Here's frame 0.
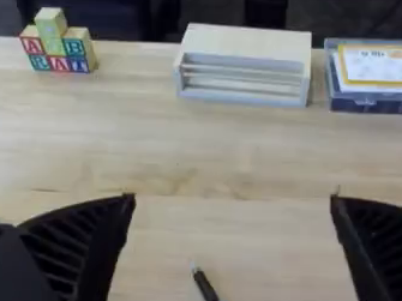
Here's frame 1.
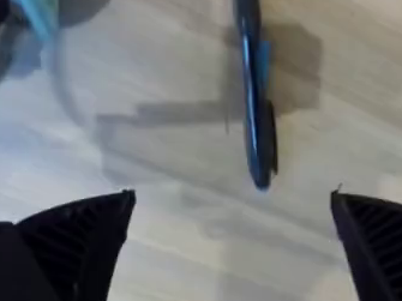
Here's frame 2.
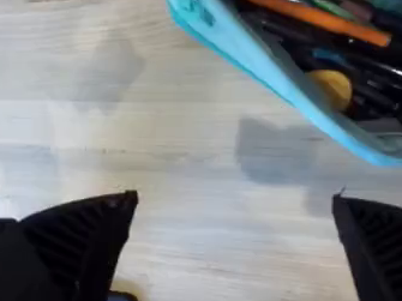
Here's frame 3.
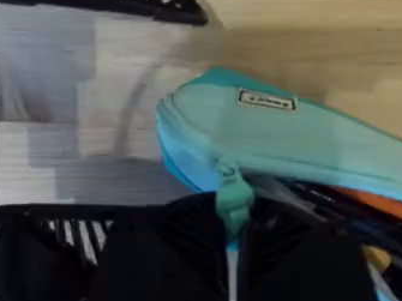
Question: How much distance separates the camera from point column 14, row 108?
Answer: ~11.9 in

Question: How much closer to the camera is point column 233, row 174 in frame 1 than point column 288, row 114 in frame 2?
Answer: 3.1 in

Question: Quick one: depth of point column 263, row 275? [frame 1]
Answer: ~12.5 in

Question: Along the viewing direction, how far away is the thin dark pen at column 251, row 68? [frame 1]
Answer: ~9.3 in

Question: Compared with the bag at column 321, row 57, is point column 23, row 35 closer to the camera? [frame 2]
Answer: no

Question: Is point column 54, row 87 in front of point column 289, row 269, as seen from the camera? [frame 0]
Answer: no

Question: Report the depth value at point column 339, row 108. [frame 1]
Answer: ~10.1 in

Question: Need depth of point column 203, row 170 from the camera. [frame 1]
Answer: ~10.8 in

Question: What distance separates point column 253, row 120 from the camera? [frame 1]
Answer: ~9.8 in

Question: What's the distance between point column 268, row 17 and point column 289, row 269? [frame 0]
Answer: ~50.5 in

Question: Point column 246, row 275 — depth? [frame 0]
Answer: ~17.2 in

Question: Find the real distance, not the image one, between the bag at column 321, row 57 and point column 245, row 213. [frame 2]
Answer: ~6.2 in

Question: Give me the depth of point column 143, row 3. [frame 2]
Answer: ~15.1 in

